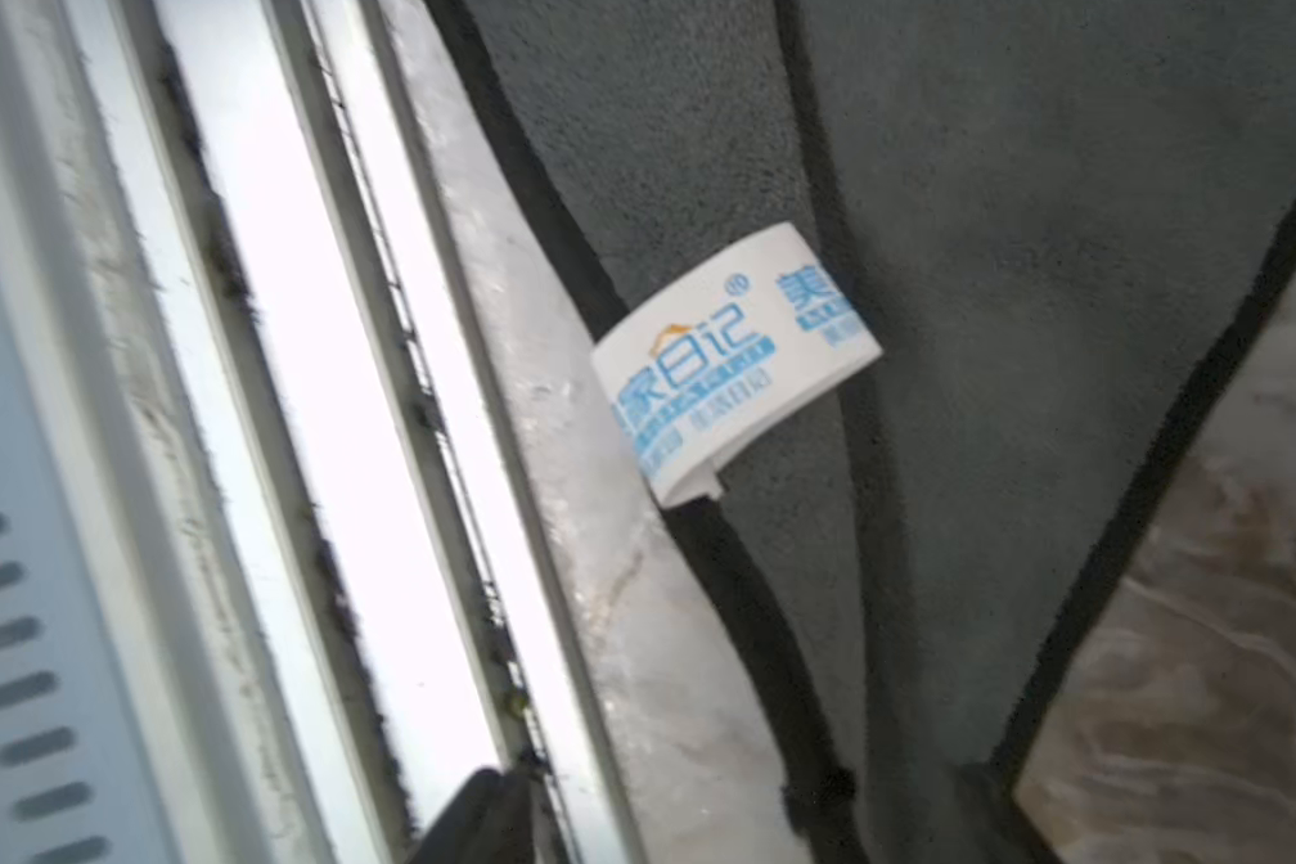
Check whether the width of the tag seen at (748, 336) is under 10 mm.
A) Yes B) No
B
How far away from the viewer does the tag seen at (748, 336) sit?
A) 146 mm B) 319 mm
A
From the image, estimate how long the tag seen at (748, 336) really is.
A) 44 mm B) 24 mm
A
